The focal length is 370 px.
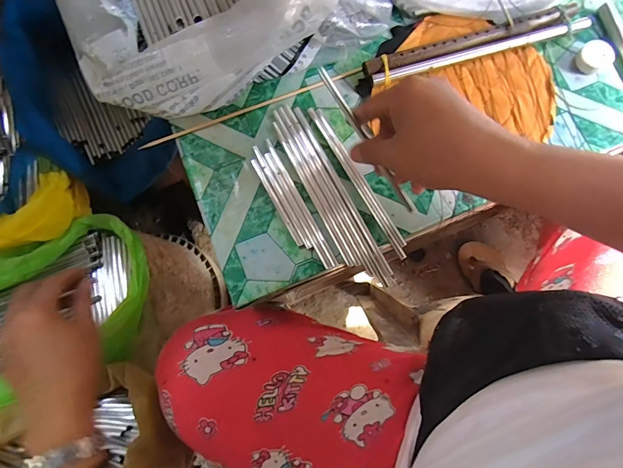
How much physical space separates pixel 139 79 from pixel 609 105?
0.454m

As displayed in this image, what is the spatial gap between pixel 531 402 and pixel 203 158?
0.349m

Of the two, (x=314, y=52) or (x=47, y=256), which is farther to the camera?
(x=47, y=256)

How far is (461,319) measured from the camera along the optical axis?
0.398 metres

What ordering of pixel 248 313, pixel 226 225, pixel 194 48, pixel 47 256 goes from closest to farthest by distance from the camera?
pixel 194 48
pixel 226 225
pixel 248 313
pixel 47 256

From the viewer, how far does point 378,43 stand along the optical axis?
38.5cm

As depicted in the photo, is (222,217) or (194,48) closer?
(194,48)

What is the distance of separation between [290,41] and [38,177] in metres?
0.360

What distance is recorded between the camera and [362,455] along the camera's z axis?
1.146 ft

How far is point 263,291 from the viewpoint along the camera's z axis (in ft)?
1.123

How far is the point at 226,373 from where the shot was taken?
0.343 metres

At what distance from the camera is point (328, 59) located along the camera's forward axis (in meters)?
0.382

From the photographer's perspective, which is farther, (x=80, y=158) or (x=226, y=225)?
(x=80, y=158)

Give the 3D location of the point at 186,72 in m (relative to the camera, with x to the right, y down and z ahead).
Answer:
(-0.106, -0.137, 0.317)

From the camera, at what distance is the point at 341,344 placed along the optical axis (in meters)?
0.417

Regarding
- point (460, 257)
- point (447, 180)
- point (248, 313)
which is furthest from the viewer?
point (460, 257)

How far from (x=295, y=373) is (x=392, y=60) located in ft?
1.041

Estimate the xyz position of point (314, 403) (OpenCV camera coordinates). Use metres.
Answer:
(0.003, 0.158, 0.355)

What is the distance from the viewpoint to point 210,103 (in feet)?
1.185

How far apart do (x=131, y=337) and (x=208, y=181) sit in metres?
0.228

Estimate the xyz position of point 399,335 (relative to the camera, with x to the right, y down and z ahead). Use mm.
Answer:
(131, 151, 561)

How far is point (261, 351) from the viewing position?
0.364m

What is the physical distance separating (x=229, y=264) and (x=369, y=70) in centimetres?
22.9
